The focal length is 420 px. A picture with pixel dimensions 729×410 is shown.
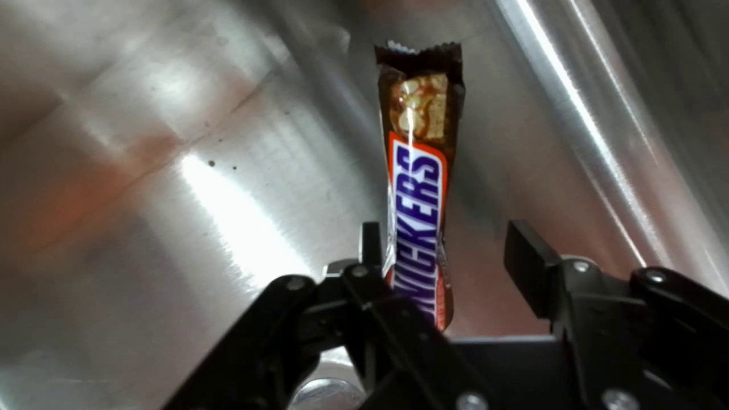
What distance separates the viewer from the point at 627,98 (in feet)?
0.478

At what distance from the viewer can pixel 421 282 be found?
16.3 cm

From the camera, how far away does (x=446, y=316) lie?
17.1cm

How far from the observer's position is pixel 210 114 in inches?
7.17

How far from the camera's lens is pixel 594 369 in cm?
7.6

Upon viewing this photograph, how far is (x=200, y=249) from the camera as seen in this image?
198 millimetres

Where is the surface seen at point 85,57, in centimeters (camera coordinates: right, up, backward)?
(-11.9, 6.0, -17.5)

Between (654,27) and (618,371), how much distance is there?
120 mm

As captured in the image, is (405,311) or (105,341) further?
(105,341)

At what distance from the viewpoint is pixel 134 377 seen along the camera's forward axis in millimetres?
216

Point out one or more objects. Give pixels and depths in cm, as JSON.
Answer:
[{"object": "steel sink", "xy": [296, 154], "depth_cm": 18.4}, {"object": "chocolate bar", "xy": [418, 200], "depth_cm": 15.5}]

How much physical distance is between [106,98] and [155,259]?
0.076m

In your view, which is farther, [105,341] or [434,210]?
[105,341]

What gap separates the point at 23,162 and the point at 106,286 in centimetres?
6.8

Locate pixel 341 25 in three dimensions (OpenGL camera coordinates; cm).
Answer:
(-1.1, 7.1, -16.9)

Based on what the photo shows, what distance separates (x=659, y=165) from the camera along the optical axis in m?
0.151

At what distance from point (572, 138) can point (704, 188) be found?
0.048m

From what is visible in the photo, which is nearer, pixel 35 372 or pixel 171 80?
pixel 171 80
